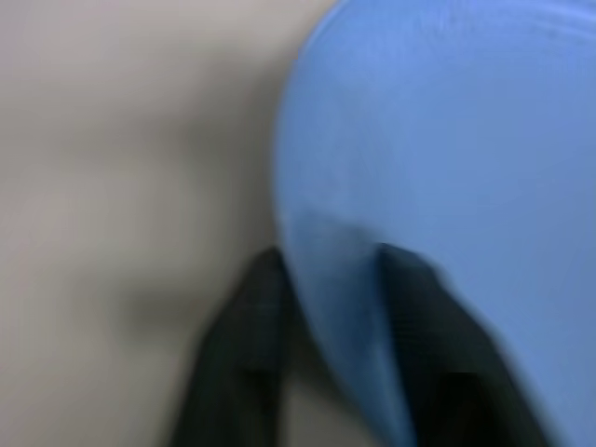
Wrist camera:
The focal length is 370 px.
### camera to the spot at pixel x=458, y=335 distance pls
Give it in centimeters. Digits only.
6.6

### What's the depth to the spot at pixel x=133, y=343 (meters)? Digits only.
0.089

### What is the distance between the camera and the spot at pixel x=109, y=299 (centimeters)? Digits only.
9.3

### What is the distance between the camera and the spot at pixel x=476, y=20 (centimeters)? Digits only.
13.2

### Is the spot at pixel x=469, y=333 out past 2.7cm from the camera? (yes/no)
yes

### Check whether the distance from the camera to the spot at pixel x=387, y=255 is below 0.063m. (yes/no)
no

